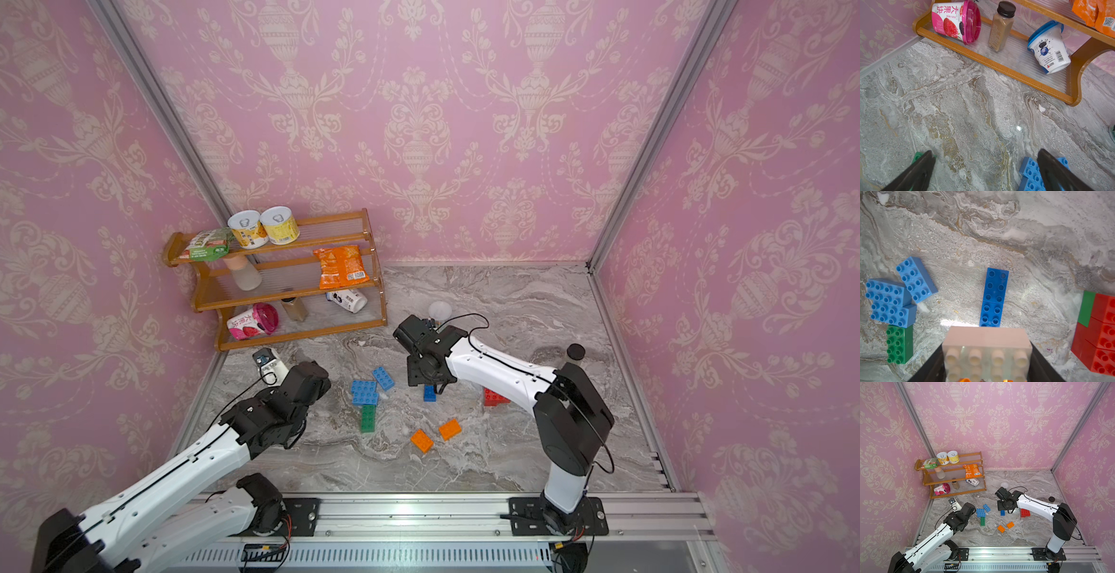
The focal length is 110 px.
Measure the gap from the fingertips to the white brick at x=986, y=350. Roughly 30 mm.
